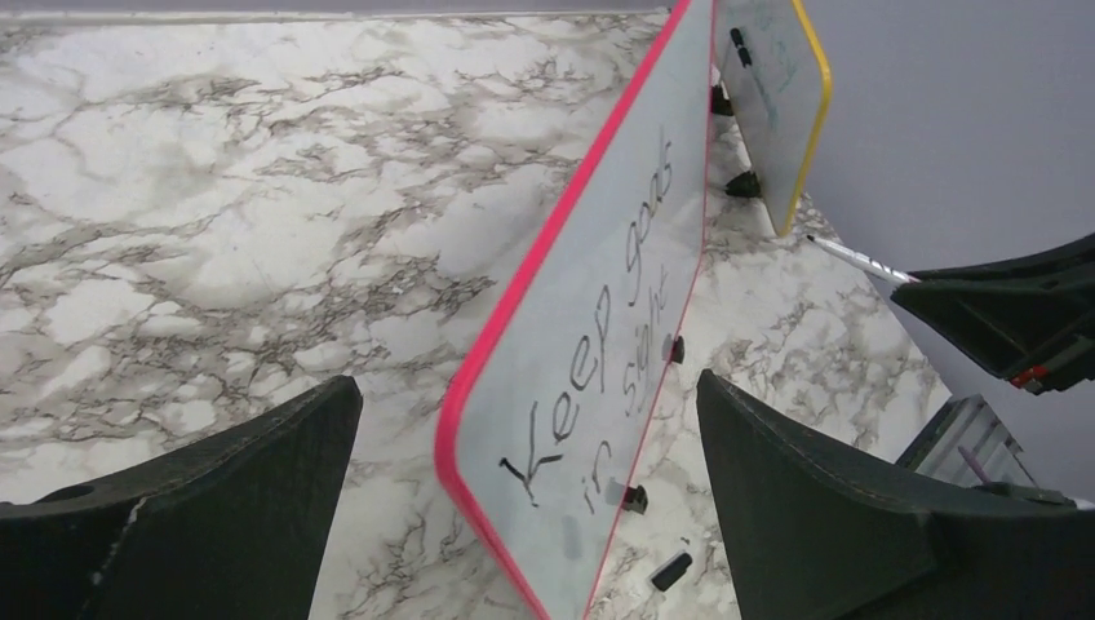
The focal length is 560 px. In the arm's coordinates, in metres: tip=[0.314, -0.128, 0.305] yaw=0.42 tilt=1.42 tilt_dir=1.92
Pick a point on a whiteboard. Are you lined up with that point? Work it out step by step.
Whiteboard: at (557, 381)
Where the gripper would land if lowered straight down: (472, 437)
Gap right in the picture ≈ 0.051 m
Gap up in the picture ≈ 0.045 m
Picture right, in the arm's axes = (cos(yaw), sin(yaw)) = (cos(0.42), sin(0.42)) = (0.913, 0.408)
Picture up, in the arm's axes = (-sin(yaw), cos(yaw)) = (-0.408, 0.913)
Move = gap right × picture right + gap up × picture up = 0.051 × (0.913, 0.408) + 0.045 × (-0.408, 0.913) = (0.028, 0.062) m
Goal = tip + move = (0.314, -0.128) + (0.028, 0.062) = (0.342, -0.066) m
Length of the move = √(0.028² + 0.062²) = 0.068 m
Lined up (within 0.02 m)? 0.068 ≥ 0.02, so no
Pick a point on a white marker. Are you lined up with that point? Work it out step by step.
White marker: at (887, 271)
Where the gripper would land if lowered straight down: (472, 437)
Gap right in the picture ≈ 0.290 m
Gap up in the picture ≈ 0.159 m
Picture right, in the arm's axes = (cos(yaw), sin(yaw)) = (cos(0.42), sin(0.42)) = (0.913, 0.408)
Picture up, in the arm's axes = (-sin(yaw), cos(yaw)) = (-0.408, 0.913)
Move = gap right × picture right + gap up × picture up = 0.290 × (0.913, 0.408) + 0.159 × (-0.408, 0.913) = (0.200, 0.263) m
Goal = tip + move = (0.314, -0.128) + (0.200, 0.263) = (0.514, 0.135) m
Length of the move = √(0.200² + 0.263²) = 0.330 m
Lined up (within 0.02 m)? 0.330 ≥ 0.02, so no
